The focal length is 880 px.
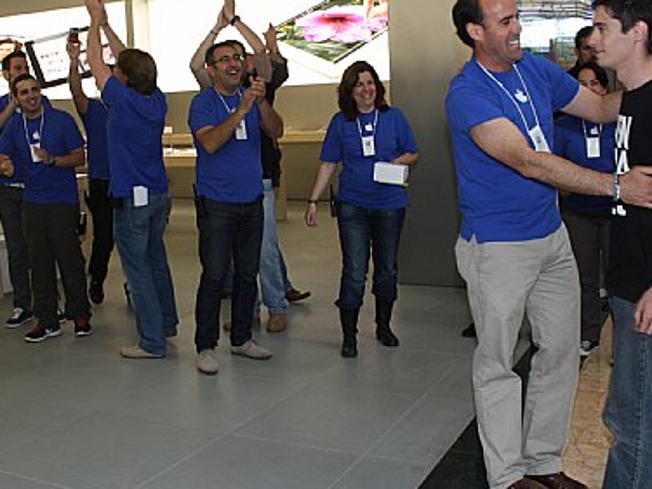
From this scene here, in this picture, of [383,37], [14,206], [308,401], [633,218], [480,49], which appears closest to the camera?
[633,218]

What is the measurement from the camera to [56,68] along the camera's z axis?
516 inches

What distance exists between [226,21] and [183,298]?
2.36m

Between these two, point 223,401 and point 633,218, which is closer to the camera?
point 633,218

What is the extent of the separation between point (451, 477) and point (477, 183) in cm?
107

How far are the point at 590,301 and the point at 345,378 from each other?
4.37 feet

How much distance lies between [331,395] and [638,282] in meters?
2.01

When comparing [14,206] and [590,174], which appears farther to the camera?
[14,206]

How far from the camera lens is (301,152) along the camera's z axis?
37.3 ft

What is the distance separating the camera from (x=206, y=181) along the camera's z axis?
4.38m

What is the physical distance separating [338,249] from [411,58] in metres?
2.33

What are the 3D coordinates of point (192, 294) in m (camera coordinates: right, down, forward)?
(-0.99, 0.37, 6.44)

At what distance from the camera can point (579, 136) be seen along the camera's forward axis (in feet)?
14.5

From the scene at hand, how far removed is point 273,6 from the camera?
457 inches

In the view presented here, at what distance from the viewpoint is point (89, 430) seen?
3.73 metres

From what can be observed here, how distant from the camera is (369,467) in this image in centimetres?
326

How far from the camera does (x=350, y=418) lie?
3.77 metres

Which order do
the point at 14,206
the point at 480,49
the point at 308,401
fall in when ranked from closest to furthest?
the point at 480,49 → the point at 308,401 → the point at 14,206

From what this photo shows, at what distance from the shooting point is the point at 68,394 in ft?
13.9

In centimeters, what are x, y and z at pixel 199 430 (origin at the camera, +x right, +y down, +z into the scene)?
(-53, 78, 369)

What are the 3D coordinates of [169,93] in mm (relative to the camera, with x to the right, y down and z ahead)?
(-2269, -2192, 12516)

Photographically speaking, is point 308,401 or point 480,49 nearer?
point 480,49

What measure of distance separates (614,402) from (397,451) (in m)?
1.16
